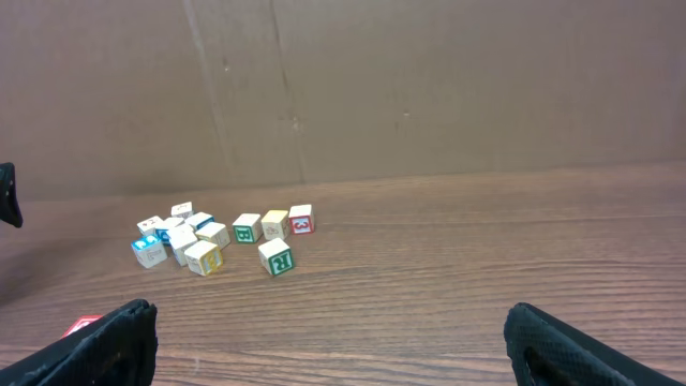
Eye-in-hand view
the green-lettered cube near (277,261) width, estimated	3.8 cm
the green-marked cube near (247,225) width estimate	3.8 cm
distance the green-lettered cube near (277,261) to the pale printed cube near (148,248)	18.4 cm
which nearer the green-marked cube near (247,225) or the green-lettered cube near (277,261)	the green-lettered cube
